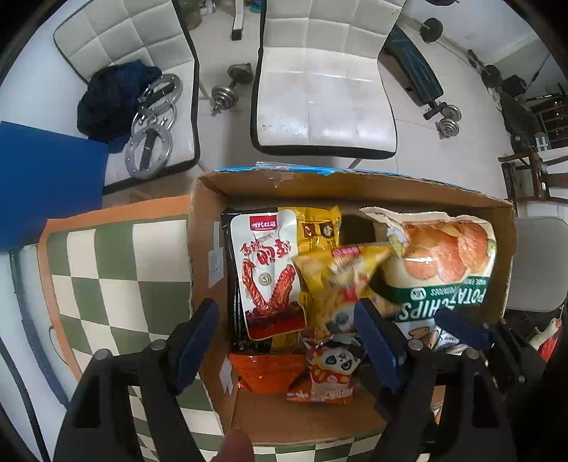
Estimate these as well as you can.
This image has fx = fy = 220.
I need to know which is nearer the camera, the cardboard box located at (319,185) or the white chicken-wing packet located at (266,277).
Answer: The cardboard box, by the look of it.
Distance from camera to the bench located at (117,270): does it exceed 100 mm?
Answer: Yes
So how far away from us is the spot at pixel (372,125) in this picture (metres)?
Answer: 0.527 m or so.
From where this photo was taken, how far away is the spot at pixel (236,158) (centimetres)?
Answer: 87.6 cm, roughly.
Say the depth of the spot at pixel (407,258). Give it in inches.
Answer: I'd estimate 6.4 in.
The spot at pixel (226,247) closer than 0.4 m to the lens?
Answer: Yes
